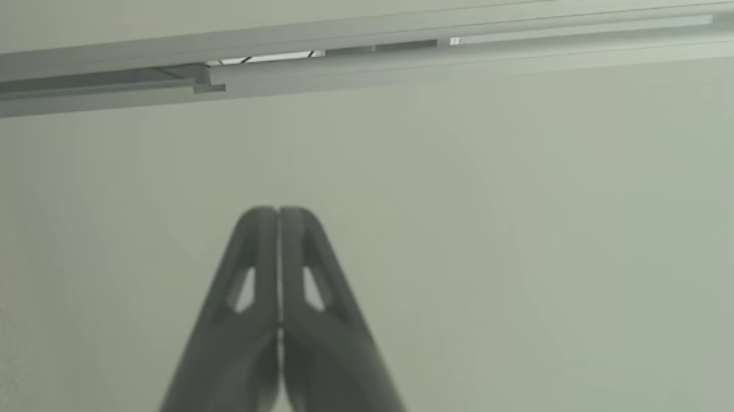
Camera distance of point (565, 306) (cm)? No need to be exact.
94 cm
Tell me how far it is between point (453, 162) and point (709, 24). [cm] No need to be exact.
33 cm
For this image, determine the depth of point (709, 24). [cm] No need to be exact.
77 cm
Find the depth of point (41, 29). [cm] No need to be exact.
61 cm
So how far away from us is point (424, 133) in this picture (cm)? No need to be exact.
77 cm
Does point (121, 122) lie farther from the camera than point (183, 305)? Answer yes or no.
no
